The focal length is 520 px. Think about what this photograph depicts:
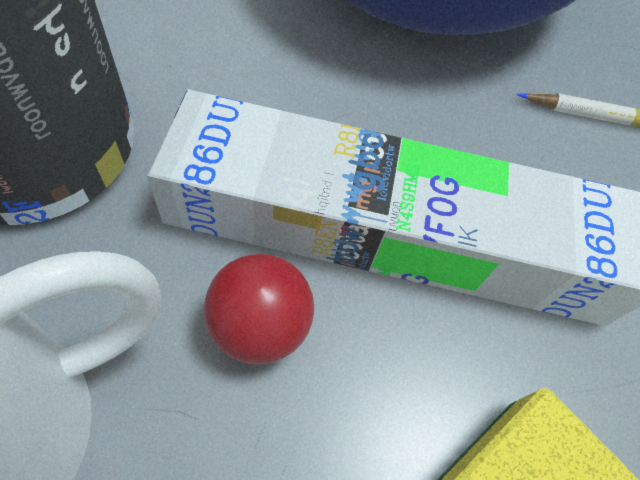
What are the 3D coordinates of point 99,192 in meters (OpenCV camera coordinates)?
(-0.094, -0.020, 0.221)

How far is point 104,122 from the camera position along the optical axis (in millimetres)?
203

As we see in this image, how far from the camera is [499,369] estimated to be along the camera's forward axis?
20.8 cm

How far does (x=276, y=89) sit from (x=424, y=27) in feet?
0.263

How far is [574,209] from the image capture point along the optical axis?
0.204 metres

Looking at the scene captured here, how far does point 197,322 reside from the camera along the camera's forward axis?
0.205 metres

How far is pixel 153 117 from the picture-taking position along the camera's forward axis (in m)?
0.252

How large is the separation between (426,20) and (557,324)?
152 millimetres

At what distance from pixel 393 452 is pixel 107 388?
0.107 metres

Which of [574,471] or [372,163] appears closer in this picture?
[574,471]

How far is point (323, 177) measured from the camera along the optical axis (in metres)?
0.199

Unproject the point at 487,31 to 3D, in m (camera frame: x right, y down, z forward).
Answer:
(0.084, -0.105, 0.262)

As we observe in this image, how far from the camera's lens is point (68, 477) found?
6.72 inches

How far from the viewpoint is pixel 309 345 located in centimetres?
20.5

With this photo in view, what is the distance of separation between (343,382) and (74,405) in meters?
0.094

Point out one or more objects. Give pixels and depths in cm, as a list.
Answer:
- box (400, 208): 19.6 cm

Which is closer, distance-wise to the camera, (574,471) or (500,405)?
(574,471)

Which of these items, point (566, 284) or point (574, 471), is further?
point (566, 284)
